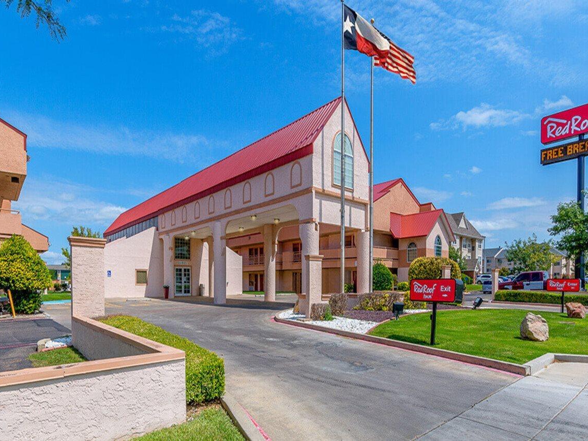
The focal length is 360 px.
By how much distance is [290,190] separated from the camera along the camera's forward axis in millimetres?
21178

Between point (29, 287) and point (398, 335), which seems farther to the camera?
point (29, 287)

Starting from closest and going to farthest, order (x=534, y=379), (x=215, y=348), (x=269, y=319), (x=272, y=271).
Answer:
(x=534, y=379)
(x=215, y=348)
(x=269, y=319)
(x=272, y=271)

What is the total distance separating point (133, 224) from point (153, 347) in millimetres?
41337

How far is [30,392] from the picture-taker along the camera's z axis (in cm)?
459

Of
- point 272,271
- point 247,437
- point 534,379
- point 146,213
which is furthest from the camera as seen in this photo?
point 146,213

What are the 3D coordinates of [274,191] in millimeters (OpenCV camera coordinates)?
(-1171, -1779, 22368)

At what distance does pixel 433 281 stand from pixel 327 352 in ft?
12.9

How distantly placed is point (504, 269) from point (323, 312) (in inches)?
2469

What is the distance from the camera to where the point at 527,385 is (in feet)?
25.5

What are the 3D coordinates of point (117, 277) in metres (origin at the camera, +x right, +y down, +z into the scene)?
(-16.23, 5.27, 33.73)

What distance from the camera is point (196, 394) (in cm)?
616

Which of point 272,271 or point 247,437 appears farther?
point 272,271

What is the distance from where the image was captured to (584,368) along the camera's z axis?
9.15 meters

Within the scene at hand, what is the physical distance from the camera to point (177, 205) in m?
33.7

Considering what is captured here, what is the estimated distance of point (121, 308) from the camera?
952 inches

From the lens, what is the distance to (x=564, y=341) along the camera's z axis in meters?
11.6

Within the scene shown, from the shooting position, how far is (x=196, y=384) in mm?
6183

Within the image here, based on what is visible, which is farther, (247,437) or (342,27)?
(342,27)

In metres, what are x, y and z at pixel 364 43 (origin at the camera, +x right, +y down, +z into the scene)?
(3.86, -9.64, 19.78)

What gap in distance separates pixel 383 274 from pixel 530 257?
1435 inches

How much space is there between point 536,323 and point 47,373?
43.5 feet

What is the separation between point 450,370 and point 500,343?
3344 millimetres
